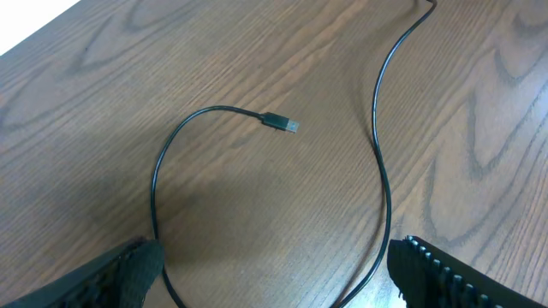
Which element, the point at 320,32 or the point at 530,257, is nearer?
the point at 530,257

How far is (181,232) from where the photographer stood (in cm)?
27.9

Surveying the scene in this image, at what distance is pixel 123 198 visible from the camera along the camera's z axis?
29.4cm

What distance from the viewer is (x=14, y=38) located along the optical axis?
378mm

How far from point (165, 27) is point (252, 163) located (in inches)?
9.55

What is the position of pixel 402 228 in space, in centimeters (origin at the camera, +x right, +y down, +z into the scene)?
(12.5, 7.3, 27.6)

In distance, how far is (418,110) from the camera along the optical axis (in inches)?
12.96

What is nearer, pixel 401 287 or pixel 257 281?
pixel 401 287

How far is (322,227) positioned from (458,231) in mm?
136

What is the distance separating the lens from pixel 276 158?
1.012 ft

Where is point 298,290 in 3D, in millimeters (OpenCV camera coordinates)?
(20, 126, 257)

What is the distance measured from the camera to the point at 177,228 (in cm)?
28.1

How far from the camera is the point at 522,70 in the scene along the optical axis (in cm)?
35.1

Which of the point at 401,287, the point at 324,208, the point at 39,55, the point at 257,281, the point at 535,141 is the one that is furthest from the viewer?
the point at 39,55

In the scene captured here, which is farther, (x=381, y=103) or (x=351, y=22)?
(x=351, y=22)

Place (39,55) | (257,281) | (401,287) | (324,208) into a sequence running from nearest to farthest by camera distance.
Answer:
(401,287) < (257,281) < (324,208) < (39,55)

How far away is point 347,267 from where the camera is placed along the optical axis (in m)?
0.264

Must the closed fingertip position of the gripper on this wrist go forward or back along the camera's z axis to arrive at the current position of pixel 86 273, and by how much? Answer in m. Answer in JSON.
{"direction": "back", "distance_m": 0.031}

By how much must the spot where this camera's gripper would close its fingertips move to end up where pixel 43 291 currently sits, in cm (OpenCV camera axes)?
(-4.7, -0.6, -3.9)

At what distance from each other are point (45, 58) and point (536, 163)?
0.617 metres

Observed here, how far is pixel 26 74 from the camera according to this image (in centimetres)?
36.1

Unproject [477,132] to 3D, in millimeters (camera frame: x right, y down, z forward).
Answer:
(232, -26, 318)

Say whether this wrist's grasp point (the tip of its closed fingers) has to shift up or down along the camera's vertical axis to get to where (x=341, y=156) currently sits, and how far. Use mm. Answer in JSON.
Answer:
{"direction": "up", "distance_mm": 31}

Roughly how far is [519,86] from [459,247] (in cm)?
22.7

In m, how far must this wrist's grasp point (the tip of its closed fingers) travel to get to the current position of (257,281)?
0.187

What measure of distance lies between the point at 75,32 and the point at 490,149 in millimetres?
555

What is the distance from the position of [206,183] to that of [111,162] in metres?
0.113
